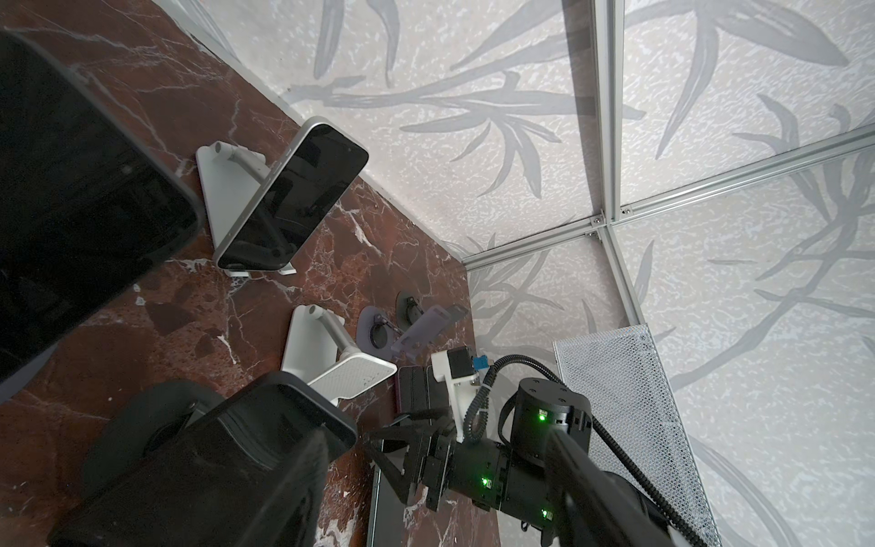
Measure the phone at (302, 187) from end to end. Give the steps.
True size ≈ 14.7 cm
Edge pixels: (240, 270), (343, 133)
Size in the image = √((343 - 240)² + (270 - 133)²) = 171 px
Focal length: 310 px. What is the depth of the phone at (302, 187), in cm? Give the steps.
Depth = focal length × true size / size in the image = 310 × 14.7 / 171 = 26.6 cm
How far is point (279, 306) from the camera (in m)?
0.32
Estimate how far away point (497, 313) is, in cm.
84.6
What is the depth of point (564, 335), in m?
0.75
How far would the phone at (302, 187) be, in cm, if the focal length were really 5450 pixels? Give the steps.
Depth = focal length × true size / size in the image = 5450 × 14.7 / 171 = 468.5 cm
